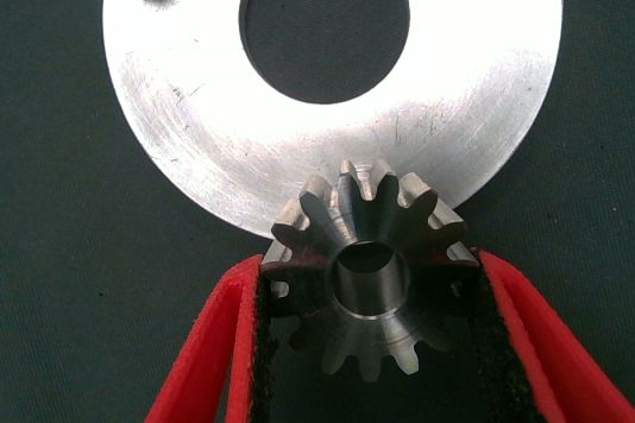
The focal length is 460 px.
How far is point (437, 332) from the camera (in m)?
0.090
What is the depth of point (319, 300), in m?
0.089
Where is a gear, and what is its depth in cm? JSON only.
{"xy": [383, 237], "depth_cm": 8.7}
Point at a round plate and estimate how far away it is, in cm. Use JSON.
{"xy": [451, 112], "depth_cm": 13.1}
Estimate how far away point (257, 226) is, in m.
0.138
